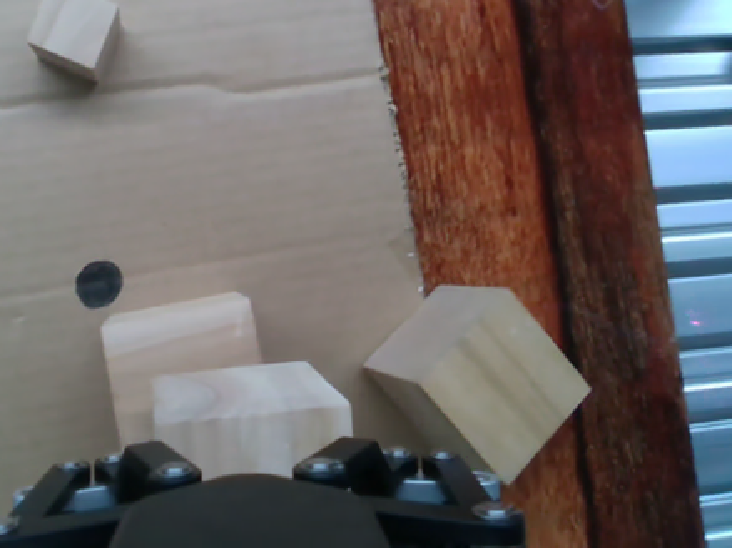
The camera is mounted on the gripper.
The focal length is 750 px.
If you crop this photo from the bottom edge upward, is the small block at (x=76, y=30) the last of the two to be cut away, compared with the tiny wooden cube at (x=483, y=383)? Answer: yes
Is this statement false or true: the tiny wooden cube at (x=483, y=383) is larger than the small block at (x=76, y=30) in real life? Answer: true
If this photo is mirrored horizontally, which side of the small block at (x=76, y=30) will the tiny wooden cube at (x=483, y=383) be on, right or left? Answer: left
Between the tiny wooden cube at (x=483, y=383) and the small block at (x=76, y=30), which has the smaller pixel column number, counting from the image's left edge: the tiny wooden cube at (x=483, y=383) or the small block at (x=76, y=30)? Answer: the small block
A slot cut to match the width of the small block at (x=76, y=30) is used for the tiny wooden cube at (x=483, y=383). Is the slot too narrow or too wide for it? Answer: too narrow
